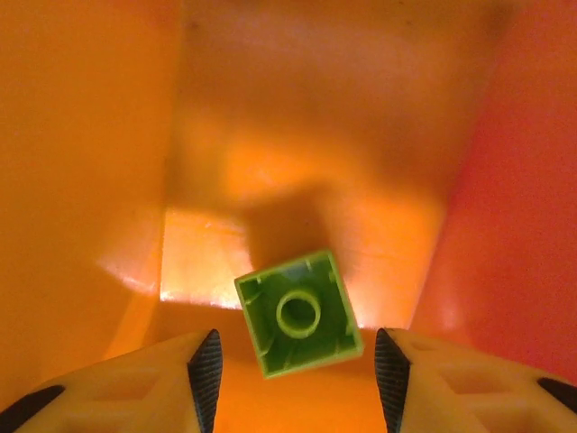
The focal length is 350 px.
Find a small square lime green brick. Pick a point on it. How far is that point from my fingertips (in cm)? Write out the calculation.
Where the fingertips would meet: at (298, 345), depth ≈ 9.4 cm
Small square lime green brick: at (299, 313), depth ≈ 12.0 cm
Forward = object depth - fingertip depth = 12.0 - 9.4 = 2.6 cm
Right of the fingertips ≈ 0.1 cm
Down from the fingertips ≈ -0.2 cm
Total distance = sqrt(forward^2 + right^2 + down^2) = sqrt(2.6^2 + 0.1^2 + (-0.2)^2) = 2.6 cm
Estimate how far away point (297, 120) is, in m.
0.11
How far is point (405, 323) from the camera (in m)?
0.14
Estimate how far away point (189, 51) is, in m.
0.10
